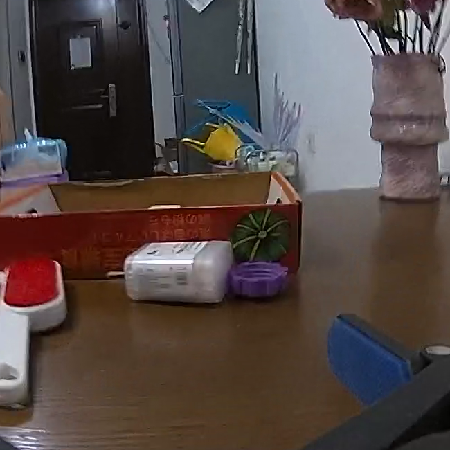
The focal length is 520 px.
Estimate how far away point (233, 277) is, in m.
0.431
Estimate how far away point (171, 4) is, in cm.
316.8
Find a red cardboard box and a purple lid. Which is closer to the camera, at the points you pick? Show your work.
Red cardboard box: pixel (85, 226), depth ≈ 49.3 cm
Purple lid: pixel (250, 278), depth ≈ 42.2 cm
Comparison: 42.2 < 49.3
Closer: purple lid
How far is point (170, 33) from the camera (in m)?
3.235
